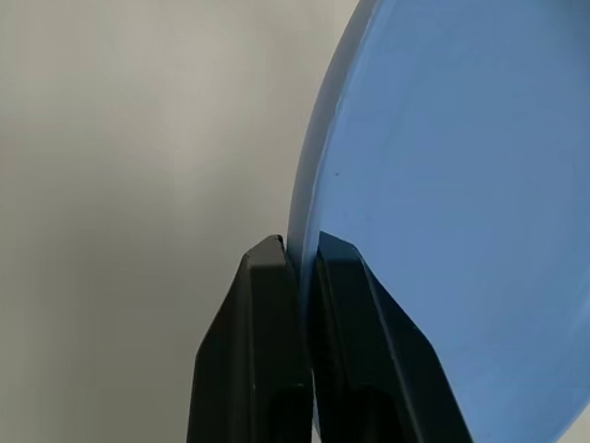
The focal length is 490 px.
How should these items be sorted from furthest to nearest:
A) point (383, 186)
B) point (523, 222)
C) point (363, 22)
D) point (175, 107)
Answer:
point (175, 107), point (523, 222), point (383, 186), point (363, 22)

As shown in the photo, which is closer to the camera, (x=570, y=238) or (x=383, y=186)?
(x=383, y=186)

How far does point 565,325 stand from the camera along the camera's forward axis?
0.19m

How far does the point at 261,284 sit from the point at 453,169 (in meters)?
0.08

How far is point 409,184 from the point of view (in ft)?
0.42

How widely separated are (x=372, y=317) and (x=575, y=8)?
126 millimetres

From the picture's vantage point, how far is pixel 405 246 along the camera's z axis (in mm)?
133

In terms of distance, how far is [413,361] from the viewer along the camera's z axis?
6.9cm

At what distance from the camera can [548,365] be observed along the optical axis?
0.610 ft

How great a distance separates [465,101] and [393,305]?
0.249ft

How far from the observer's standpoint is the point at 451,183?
13.8 centimetres

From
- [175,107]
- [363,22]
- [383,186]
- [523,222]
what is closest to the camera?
[363,22]

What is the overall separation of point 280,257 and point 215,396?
25 millimetres

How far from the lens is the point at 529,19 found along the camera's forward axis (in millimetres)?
136

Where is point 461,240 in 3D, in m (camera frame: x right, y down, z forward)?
(0.049, 0.005, 0.149)

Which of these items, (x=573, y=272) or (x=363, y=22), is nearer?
(x=363, y=22)

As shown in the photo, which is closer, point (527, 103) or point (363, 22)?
point (363, 22)

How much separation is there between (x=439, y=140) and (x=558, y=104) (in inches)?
2.18

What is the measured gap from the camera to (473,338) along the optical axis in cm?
16.9

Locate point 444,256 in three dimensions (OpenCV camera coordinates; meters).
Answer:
(0.043, 0.010, 0.146)

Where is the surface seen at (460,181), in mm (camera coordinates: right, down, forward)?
(45, -11, 140)

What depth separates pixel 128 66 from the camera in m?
0.22
